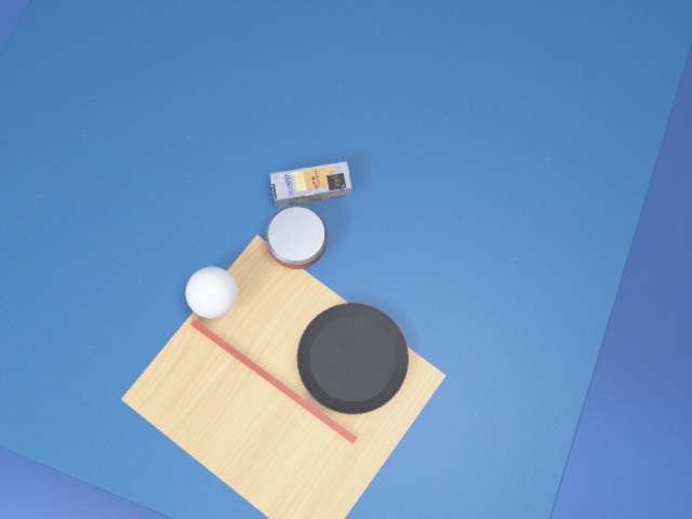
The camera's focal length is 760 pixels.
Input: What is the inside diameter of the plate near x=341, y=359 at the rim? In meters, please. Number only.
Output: 0.146
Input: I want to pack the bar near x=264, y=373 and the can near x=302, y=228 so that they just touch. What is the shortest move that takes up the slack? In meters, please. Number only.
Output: 0.130
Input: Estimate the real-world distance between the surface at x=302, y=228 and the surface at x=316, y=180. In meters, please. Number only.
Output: 0.076
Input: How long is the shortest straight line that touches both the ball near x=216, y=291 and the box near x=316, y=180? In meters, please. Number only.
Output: 0.121
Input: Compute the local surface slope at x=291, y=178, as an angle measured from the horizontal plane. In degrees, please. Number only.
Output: 0
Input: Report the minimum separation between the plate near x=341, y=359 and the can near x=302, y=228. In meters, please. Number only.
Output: 0.066
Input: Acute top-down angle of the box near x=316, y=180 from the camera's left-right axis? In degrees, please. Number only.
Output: 11
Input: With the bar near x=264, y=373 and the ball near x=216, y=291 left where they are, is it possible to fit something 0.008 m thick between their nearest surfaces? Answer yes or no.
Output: yes
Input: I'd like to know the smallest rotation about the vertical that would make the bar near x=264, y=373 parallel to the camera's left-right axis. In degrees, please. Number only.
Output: 35
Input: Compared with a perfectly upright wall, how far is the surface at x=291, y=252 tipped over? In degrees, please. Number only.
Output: 90
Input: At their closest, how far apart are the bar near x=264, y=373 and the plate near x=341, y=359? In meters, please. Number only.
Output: 0.011
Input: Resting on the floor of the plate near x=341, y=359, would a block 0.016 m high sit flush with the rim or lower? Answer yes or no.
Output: no
